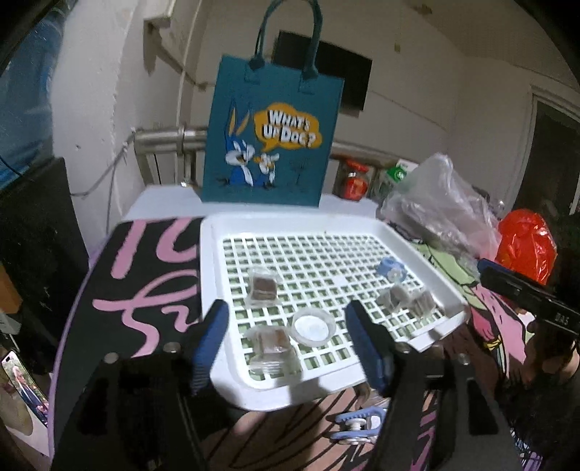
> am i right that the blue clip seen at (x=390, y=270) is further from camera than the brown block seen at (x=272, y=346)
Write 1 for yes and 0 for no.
1
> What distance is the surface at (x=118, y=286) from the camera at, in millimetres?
About 199 millimetres
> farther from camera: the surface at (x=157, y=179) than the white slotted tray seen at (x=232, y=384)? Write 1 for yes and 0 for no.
1
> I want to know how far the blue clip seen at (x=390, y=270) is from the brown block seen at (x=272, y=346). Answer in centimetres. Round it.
About 20 centimetres
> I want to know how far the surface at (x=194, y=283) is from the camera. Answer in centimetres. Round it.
About 23 centimetres
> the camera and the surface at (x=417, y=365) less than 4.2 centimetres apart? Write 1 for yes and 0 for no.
0
